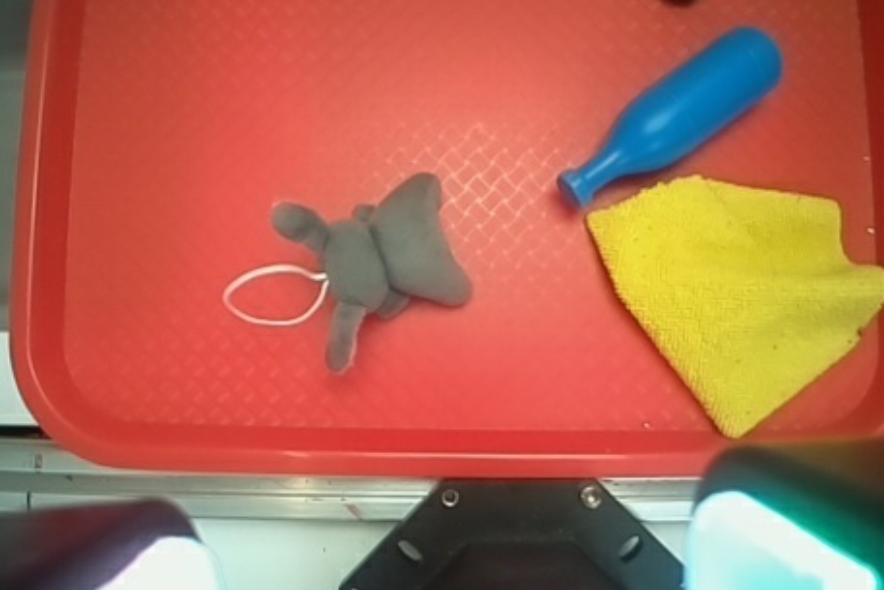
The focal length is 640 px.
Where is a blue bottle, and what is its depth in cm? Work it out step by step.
Position in the image: (720, 82)
Edges: (565, 198), (773, 43)
Size in the image = √((773 − 565)² + (198 − 43)²) = 259 px
Actual size ≈ 11.8 cm
Depth = focal length × actual size / size in the image = 640 × 11.8 / 259 = 29.2 cm
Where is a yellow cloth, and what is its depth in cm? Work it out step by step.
Position in the image: (737, 277)
Edges: (676, 181), (820, 373)
Size in the image = √((820 − 676)² + (373 − 181)²) = 240 px
Actual size ≈ 10.6 cm
Depth = focal length × actual size / size in the image = 640 × 10.6 / 240 = 28.3 cm
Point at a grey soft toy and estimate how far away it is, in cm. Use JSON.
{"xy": [385, 256], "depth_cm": 27.2}
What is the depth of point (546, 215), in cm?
29.3
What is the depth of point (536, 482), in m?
0.275
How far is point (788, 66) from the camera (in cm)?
29.9
